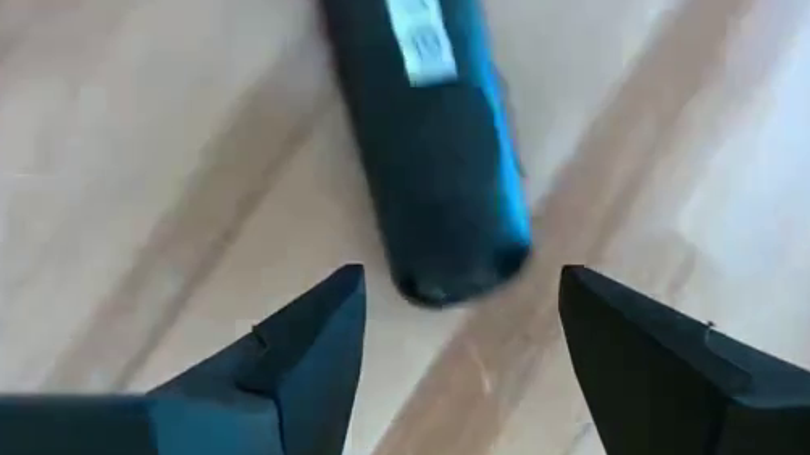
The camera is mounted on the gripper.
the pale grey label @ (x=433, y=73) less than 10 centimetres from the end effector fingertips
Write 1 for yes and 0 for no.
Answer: 1
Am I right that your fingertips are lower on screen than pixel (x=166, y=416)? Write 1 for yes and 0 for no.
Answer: 0
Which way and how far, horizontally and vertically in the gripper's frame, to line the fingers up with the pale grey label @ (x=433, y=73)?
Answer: 0.7 centimetres to the left, 4.1 centimetres up
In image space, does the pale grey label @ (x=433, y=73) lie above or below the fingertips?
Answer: above
